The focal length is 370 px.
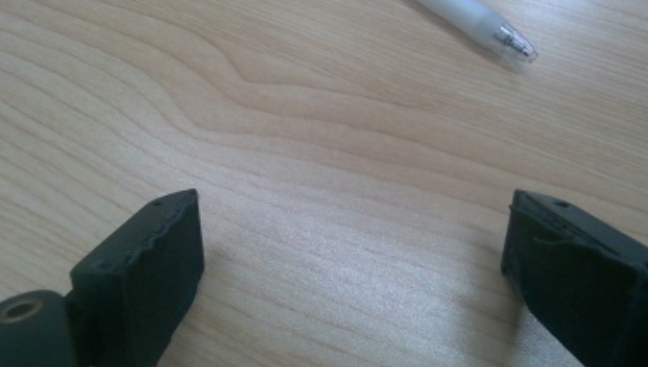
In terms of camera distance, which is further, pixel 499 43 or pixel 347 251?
pixel 499 43

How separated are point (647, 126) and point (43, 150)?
0.656ft

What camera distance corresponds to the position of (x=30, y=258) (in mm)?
102

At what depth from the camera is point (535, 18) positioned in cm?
15.1

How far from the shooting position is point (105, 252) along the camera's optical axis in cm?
6.2

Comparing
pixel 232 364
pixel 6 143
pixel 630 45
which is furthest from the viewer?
pixel 630 45

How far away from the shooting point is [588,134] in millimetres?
124

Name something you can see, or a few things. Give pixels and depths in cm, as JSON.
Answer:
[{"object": "pen", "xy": [462, 11], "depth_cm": 14.1}]

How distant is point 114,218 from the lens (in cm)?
10.8

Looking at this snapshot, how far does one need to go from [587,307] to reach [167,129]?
12.2 centimetres

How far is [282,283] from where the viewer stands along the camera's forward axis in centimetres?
10.0

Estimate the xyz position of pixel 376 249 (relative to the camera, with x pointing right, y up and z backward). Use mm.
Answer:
(15, -19, -105)

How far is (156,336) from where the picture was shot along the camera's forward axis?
0.066 metres

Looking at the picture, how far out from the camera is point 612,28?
148 mm

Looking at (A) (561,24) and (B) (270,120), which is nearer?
(B) (270,120)

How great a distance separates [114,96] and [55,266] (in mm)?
61

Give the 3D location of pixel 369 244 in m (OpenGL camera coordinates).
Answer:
(0.013, -0.017, -0.105)

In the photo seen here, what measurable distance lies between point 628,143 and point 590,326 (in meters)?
0.086
